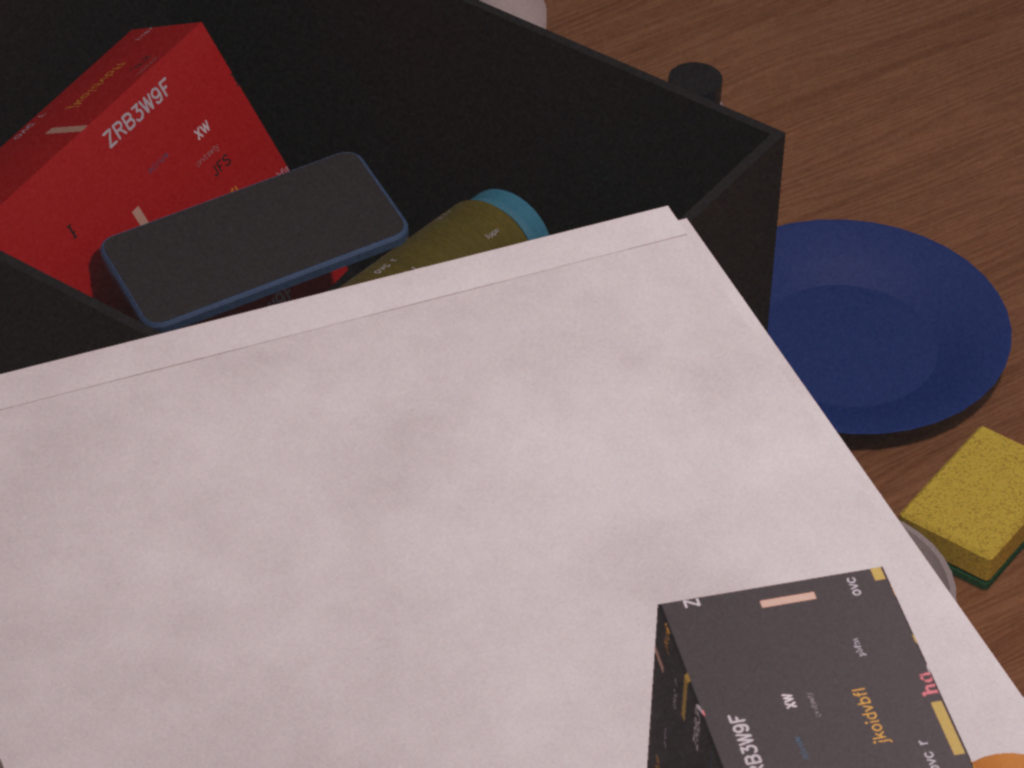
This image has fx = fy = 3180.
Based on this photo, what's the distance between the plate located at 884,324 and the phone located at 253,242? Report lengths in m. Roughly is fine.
Measured point to point, the plate located at 884,324 and the phone located at 253,242 are 0.4 m apart.
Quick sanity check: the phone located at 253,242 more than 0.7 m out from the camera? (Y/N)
Y
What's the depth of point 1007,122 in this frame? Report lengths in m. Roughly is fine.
In camera coordinates, point 1007,122 has a depth of 1.9 m.
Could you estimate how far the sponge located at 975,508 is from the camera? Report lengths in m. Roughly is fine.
The sponge located at 975,508 is at a depth of 1.6 m.
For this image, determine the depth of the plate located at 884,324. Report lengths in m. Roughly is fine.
The depth of the plate located at 884,324 is 1.8 m.
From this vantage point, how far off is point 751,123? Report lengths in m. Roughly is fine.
The photo places point 751,123 at a depth of 1.6 m.
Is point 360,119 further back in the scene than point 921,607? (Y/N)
Y
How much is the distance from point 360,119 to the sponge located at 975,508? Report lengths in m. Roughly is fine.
The distance of point 360,119 from the sponge located at 975,508 is about 0.4 m.
